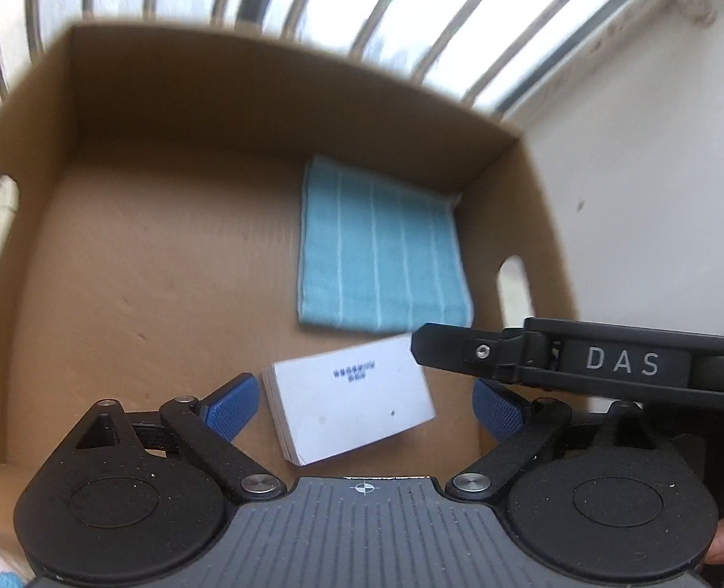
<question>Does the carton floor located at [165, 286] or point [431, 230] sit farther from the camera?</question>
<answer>point [431, 230]</answer>
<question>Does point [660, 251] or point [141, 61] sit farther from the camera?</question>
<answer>point [660, 251]</answer>
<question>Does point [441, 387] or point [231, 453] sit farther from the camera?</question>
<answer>point [441, 387]</answer>
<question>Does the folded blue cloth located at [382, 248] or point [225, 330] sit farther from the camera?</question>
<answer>folded blue cloth located at [382, 248]</answer>
